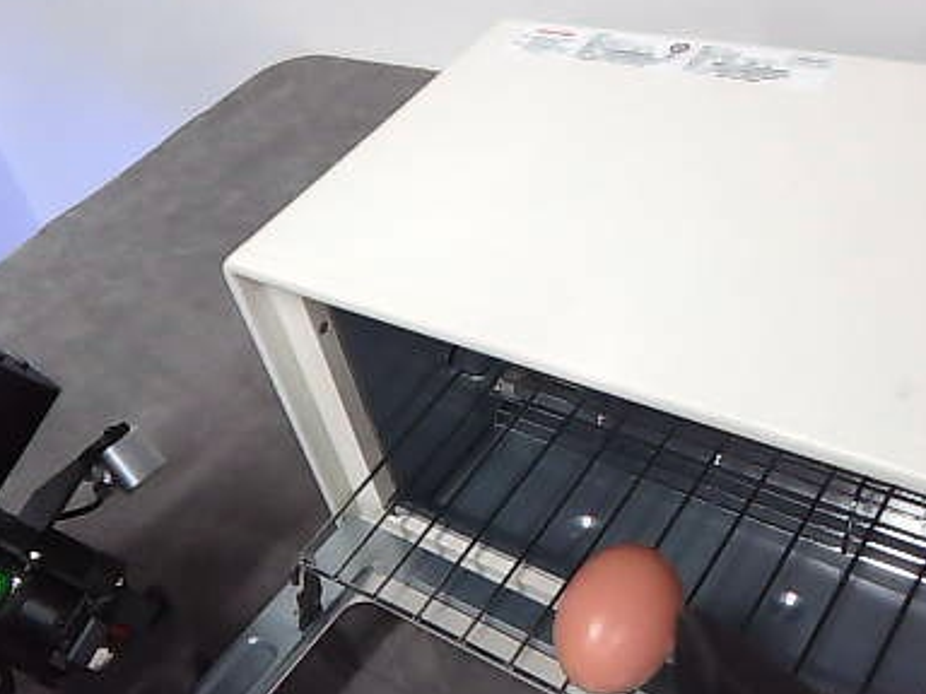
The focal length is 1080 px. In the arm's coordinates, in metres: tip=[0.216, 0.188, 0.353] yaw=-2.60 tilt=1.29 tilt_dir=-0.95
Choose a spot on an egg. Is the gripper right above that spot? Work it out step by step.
Egg: pixel (613, 632)
Where the gripper would land: below the picture
Gap right in the picture ≈ 0.010 m
Gap up in the picture ≈ 0.162 m
Picture right, in the arm's axes = (cos(yaw), sin(yaw)) = (cos(-2.60), sin(-2.60)) = (-0.857, -0.516)
Picture up, in the arm's axes = (-sin(yaw), cos(yaw)) = (0.516, -0.857)
Move = gap right × picture right + gap up × picture up = 0.010 × (-0.857, -0.516) + 0.162 × (0.516, -0.857) = (0.075, -0.144) m
Goal = tip + move = (0.216, 0.188) + (0.075, -0.144) = (0.291, 0.044) m
Distance to move = √(0.075² + (-0.144)²) = 0.162 m
Lined up (within 0.02 m)? 0.162 ≥ 0.02, so no
